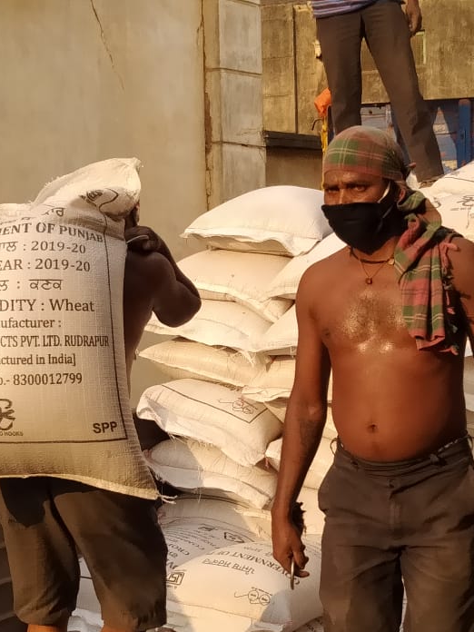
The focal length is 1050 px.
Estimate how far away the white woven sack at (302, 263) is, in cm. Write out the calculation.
Opposite edges: (335, 233), (273, 297)
Actual span ≈ 37.1 cm
Span in pixels = √((335 − 273)² + (297 − 233)²) = 89 px
Depth = focal length × actual span / span in pixels = 1050 × 37.1 / 89 = 437.7 cm
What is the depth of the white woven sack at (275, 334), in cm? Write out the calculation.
Opposite edges: (291, 306), (290, 355)
Actual span ≈ 19.6 cm
Span in pixels = √((291 − 290)² + (355 − 306)²) = 49 px
Depth = focal length × actual span / span in pixels = 1050 × 19.6 / 49 = 420.0 cm
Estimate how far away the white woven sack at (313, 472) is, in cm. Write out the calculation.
Opposite edges: (265, 458), (333, 458)
Actual span ≈ 27.6 cm
Span in pixels = 333 − 265 = 68 px
Depth = focal length × actual span / span in pixels = 1050 × 27.6 / 68 = 426.2 cm
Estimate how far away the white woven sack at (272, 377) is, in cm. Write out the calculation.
Opposite edges: (249, 398), (295, 358)
Actual span ≈ 25.1 cm
Span in pixels = √((295 − 249)² + (398 − 358)²) = 61 px
Depth = focal length × actual span / span in pixels = 1050 × 25.1 / 61 = 432.0 cm
